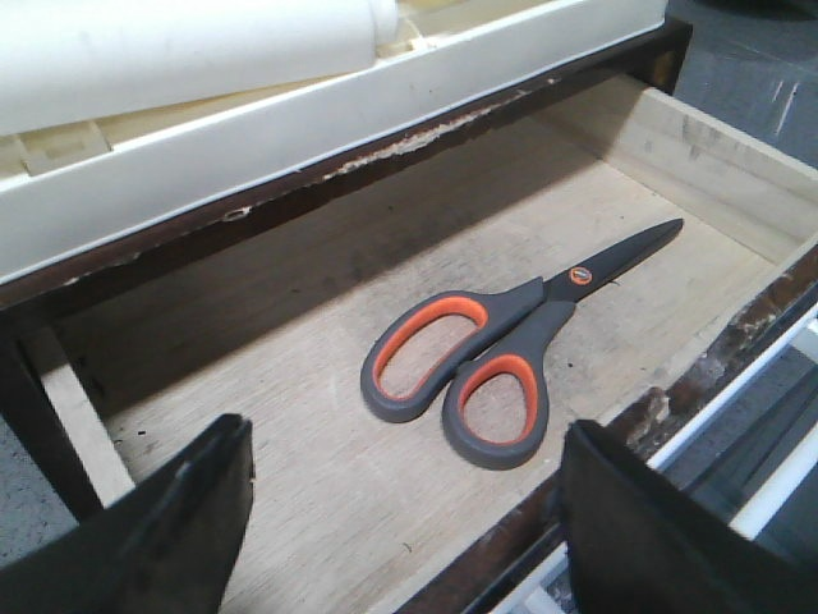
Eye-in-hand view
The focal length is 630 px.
<question>Splitting the image down the middle and listing items per half, on which half's list, left or right, does the white roll at [81, 58] not appear?
[A] left [B] right</question>
<answer>B</answer>
<question>If a tag for the gripper must sit beside it facing the white roll at [81, 58], should it go on the gripper's right or left side?
[A] left [B] right</question>
<answer>A</answer>
<question>If the image were displayed upside down on a monitor, which of the white roll at [81, 58] or the scissors at [518, 320] would a viewer see further down the screen?
[A] the scissors [B] the white roll</question>
<answer>B</answer>
<question>If a perception system reported the scissors at [518, 320]'s side relative to the gripper in the camera view with left and right swapped by a bug, which side would it report, left or right?
[A] left [B] right</question>
<answer>A</answer>
<question>Imagine walking toward the camera from a point far beyond both objects along its line of sight. Which would you reach second, the scissors at [518, 320] or the white roll at [81, 58]?
[A] the white roll [B] the scissors</question>
<answer>A</answer>
